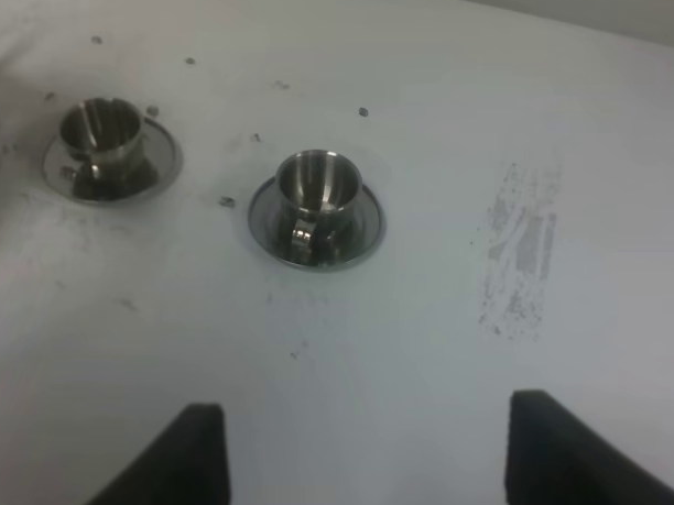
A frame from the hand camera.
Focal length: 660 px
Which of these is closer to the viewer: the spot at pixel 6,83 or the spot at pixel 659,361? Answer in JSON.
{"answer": "spot at pixel 659,361"}
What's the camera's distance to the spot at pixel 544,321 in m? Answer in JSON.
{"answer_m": 0.437}
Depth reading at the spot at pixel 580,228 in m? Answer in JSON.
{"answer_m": 0.492}
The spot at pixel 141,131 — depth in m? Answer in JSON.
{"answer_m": 0.466}
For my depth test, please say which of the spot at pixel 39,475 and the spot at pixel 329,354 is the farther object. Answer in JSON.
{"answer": "spot at pixel 329,354"}
